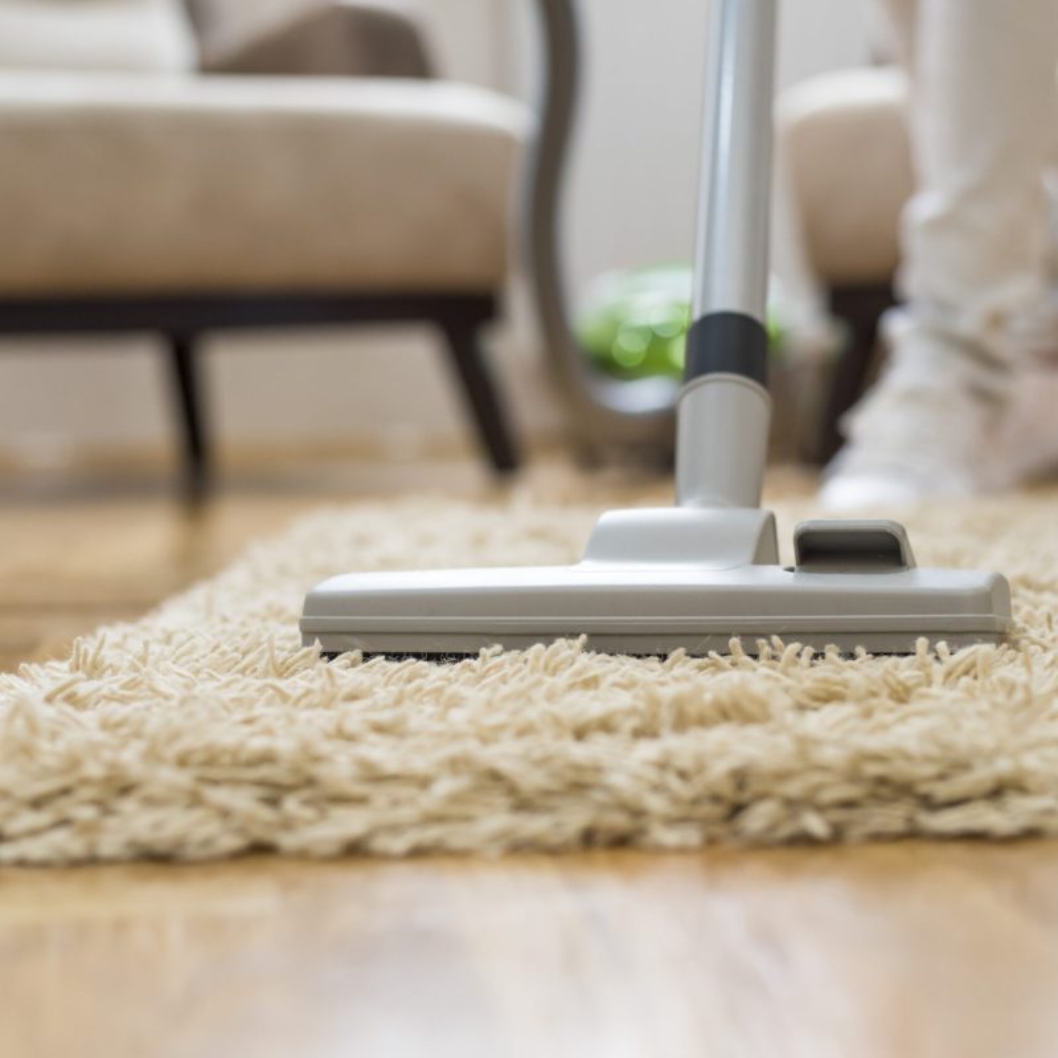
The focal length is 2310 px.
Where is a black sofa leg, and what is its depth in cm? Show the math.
Location: (852, 356)
Edge pixels: (825, 462), (869, 286)
Size in pixels = √((869 − 825)² + (462 − 286)²) = 181 px
Actual size ≈ 14.6 cm
Distance = focal length × actual size / size in pixels = 2310 × 14.6 / 181 = 186.3 cm
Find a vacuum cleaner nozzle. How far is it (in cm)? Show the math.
Location: (672, 593)
Edge pixels: (307, 609), (1005, 582)
Size in pixels = √((1005 − 307)² + (609 − 582)²) = 699 px
Actual size ≈ 27.7 cm
Distance = focal length × actual size / size in pixels = 2310 × 27.7 / 699 = 91.5 cm
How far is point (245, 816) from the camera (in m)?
0.83
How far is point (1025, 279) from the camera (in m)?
1.41
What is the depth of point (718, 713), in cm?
85.9
